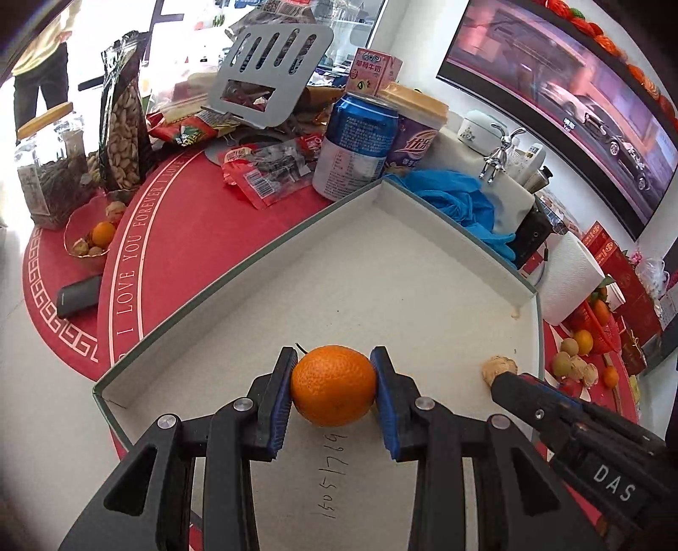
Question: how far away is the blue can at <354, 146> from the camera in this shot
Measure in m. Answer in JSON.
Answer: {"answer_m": 0.206}

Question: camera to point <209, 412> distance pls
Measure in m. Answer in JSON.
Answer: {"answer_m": 0.111}

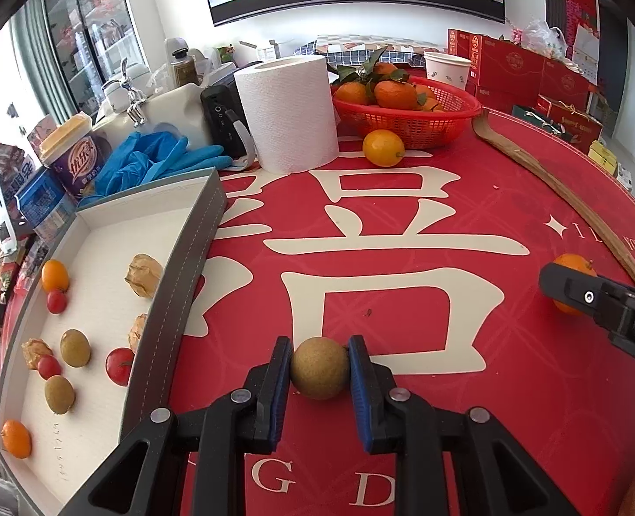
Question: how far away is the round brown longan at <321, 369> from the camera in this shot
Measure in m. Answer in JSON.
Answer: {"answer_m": 0.100}

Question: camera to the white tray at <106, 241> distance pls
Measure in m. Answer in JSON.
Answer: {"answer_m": 0.219}

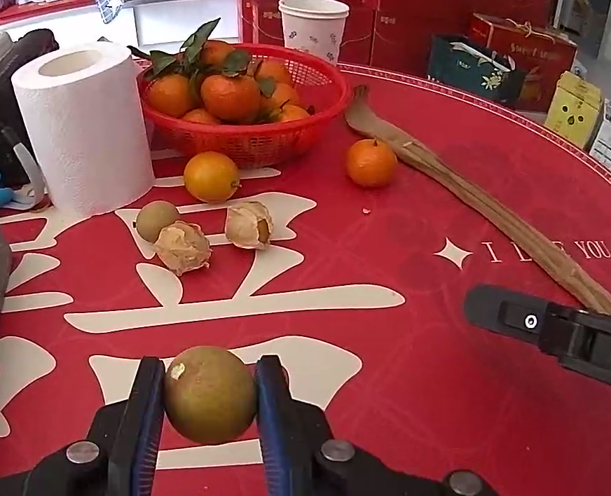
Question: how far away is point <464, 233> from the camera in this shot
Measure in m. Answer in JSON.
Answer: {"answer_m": 0.292}

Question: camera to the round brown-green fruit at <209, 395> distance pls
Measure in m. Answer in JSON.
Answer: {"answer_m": 0.103}

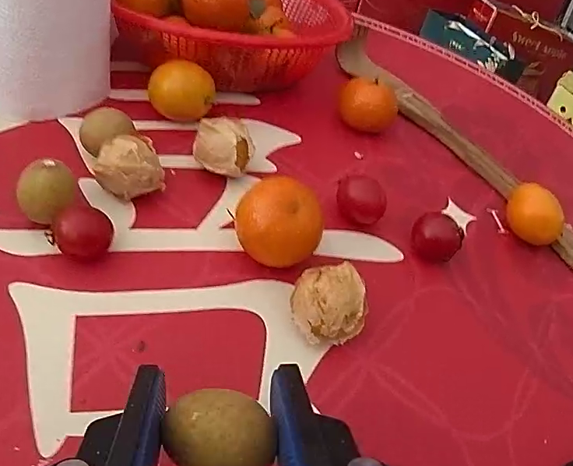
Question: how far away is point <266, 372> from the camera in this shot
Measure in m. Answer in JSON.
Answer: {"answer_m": 0.166}

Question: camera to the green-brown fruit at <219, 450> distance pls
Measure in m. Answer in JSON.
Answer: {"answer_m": 0.098}

